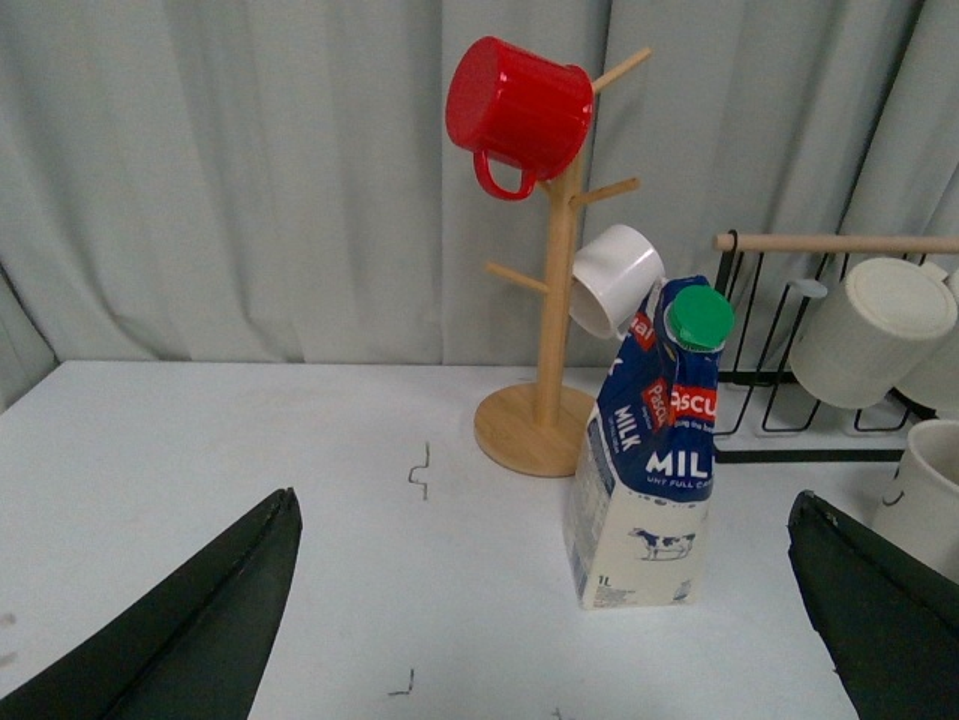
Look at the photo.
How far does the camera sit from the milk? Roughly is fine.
12 inches.
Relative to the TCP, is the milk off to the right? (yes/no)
Yes.
